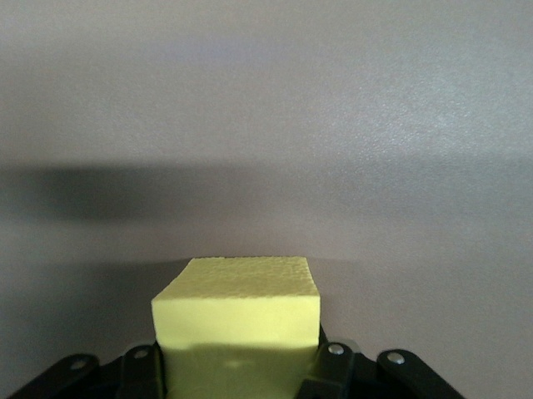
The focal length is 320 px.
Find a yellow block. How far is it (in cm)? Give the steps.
Position in the image: (237, 319)
Edge pixels: (155, 327), (318, 327)
Size in the image = 318 - 155 = 163 px
Real size ≈ 5.6 cm
Depth = focal length * real size / size in the image = 320 * 5.6 / 163 = 11.0 cm
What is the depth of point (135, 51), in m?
0.158
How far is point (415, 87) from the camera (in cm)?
15.7
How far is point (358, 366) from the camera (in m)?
0.108
